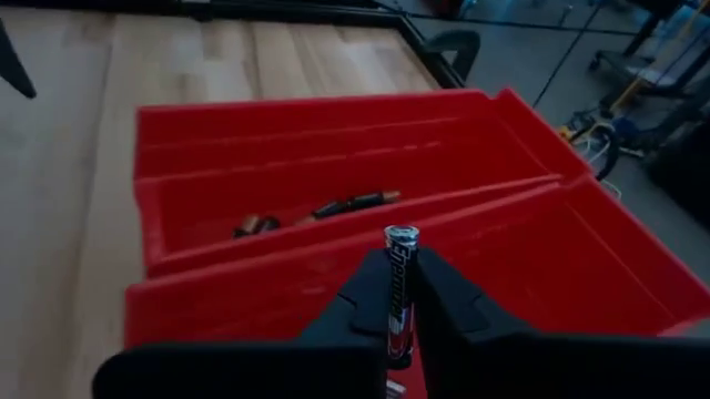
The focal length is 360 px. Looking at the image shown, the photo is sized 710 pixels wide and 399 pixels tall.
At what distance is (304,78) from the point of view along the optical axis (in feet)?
1.415

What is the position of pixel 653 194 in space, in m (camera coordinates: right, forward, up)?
(1.635, 1.973, 0.040)

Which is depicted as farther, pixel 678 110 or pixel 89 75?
pixel 678 110

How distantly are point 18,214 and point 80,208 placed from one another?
1.42 inches

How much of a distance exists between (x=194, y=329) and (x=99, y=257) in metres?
0.132

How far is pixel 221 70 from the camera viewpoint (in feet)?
1.332

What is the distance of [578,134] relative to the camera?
2.051 m

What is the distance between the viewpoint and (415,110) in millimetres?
277

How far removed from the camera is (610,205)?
236 millimetres

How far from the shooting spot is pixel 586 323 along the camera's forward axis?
9.77 inches

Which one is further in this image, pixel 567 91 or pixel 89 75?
pixel 567 91

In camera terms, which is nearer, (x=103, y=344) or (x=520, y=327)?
(x=520, y=327)

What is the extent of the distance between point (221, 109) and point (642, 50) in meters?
4.008

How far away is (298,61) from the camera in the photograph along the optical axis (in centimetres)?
45.3

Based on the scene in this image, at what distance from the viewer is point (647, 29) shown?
2979 mm

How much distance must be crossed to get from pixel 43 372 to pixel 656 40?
161.75 inches

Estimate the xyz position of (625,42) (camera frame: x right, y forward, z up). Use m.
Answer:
(2.562, 3.426, 1.527)

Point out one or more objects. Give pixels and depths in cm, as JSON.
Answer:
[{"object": "small cylindrical battery", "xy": [399, 290], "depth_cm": 9.5}]
